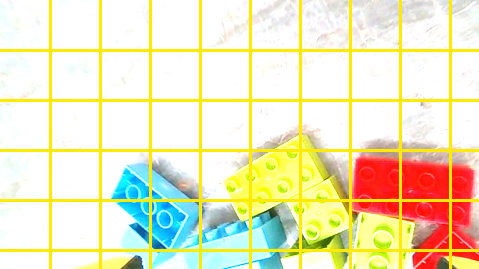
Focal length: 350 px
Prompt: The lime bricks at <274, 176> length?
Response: 6.6 centimetres

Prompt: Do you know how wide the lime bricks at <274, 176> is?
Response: 3.2 centimetres

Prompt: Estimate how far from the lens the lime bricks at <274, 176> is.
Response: 22.0 centimetres

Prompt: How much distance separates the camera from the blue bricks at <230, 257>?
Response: 22.0 centimetres

